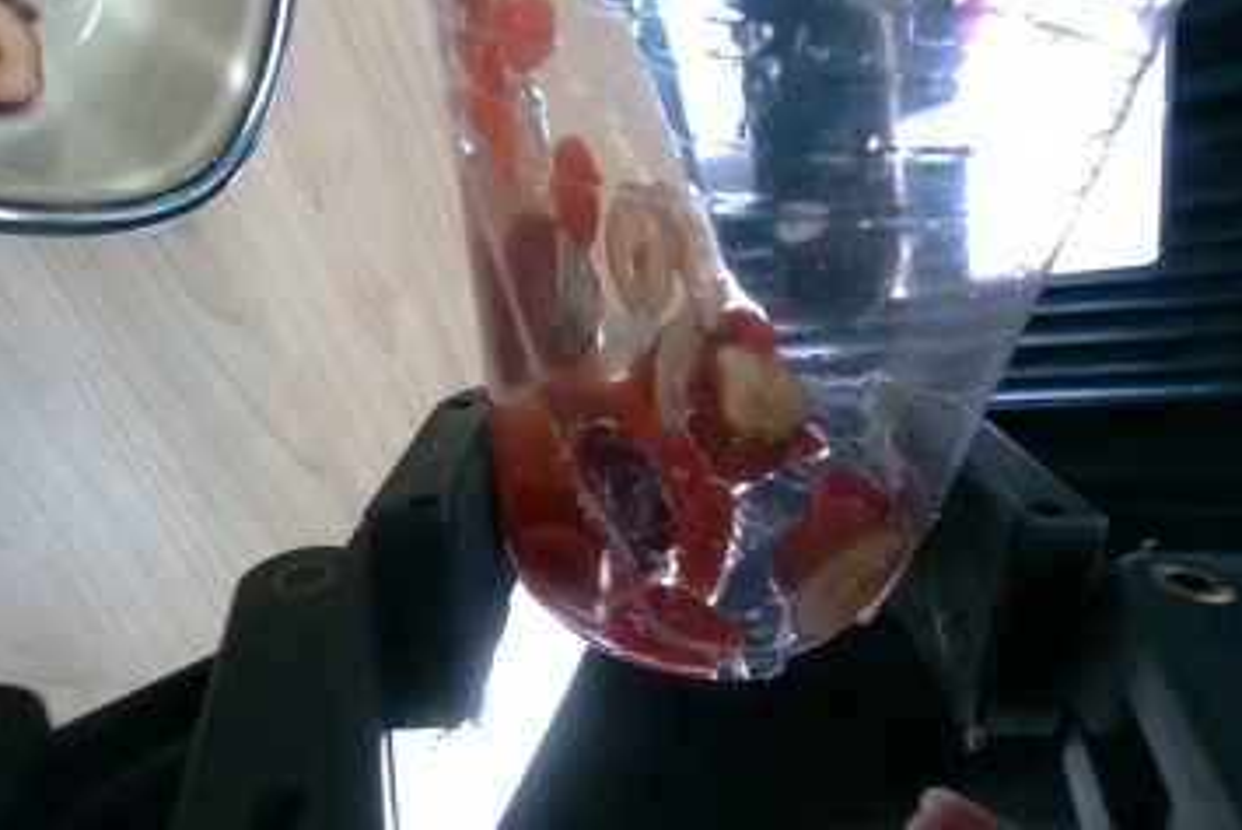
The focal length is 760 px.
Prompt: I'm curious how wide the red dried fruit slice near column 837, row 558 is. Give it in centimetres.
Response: I'd say 1.7 cm.

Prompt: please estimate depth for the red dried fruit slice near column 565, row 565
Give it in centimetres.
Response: Estimated at 10.2 cm.

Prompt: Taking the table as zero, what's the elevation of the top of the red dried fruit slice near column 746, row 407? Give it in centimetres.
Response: It reaches 20.8 cm.

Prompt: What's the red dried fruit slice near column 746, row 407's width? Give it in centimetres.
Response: I'd put it at 1.3 cm.

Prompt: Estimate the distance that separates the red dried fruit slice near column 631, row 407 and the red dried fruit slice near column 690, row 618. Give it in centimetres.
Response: Approximately 3.1 cm.

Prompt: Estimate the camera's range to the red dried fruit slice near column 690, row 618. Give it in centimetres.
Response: The depth is 10.1 cm.

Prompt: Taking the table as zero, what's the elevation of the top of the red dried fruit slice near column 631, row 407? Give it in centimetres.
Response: It reaches 19.3 cm.

